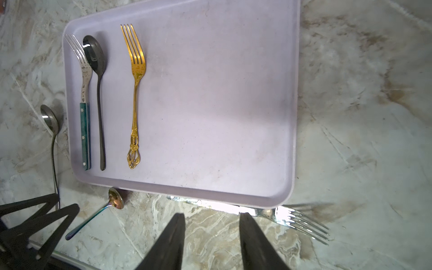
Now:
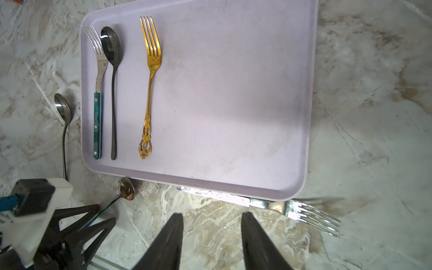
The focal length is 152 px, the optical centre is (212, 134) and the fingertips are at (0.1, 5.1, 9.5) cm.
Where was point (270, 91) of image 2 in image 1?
[255, 95]
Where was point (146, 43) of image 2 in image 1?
[129, 51]
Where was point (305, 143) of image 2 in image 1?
[292, 149]
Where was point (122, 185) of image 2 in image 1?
[110, 194]
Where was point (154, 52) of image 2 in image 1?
[138, 60]
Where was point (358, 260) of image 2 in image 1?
[349, 265]
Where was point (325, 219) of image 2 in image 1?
[314, 225]
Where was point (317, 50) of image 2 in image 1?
[301, 53]
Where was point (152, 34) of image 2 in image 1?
[134, 42]
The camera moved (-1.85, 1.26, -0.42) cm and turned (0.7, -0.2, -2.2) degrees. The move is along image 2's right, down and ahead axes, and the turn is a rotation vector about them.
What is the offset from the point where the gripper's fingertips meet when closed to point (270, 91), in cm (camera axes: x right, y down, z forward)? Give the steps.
Same point in image 1: (255, 95)
Lens distortion: small
With the camera's turn undone = (255, 95) rotated by (-0.7, 0.2, 2.2) degrees = (257, 99)
Parallax in x = 257 − 270 = -13 px
Pixels from centre = 257 − 212 = 45 px
Depth = (focal length × move right − pixels from centre × move ahead) ÷ parallax = (152 × (-1.85) − 45 × (-0.42)) ÷ (-13) = (-281.2 − (-18.9)) ÷ (-13) = -262.3 ÷ (-13) = 20.2 cm
Right of the camera ≈ 7.7 cm
Down from the camera ≈ -5.4 cm
From the fingertips = (right, down, depth) − fingertips = (7.7, -5.4, 20.2) − (0.1, 5.1, 9.5) = (7.6, -10.5, 10.7) cm
If I closed now, would that point be between the fingertips? no
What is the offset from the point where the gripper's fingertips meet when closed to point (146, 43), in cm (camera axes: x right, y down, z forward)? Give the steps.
Same point in image 1: (129, 51)
Lens distortion: small
With the camera's turn undone = (129, 51) rotated by (-0.7, 0.2, 2.2) degrees = (133, 50)
Parallax in x = 133 − 146 = -13 px
Pixels from centre = 133 − 212 = -79 px
Depth = (focal length × move right − pixels from centre × move ahead) ÷ parallax = (152 × (-1.85) − (-79) × (-0.42)) ÷ (-13) = (-281.2 − 33.18) ÷ (-13) = -314.38 ÷ (-13) = 24.2 cm
Right of the camera ≈ -10.6 cm
Down from the camera ≈ -13.5 cm
From the fingertips = (right, down, depth) − fingertips = (-10.6, -13.5, 24.2) − (0.1, 5.1, 9.5) = (-10.7, -18.6, 14.7) cm
If I closed now, would that point be between the fingertips? no
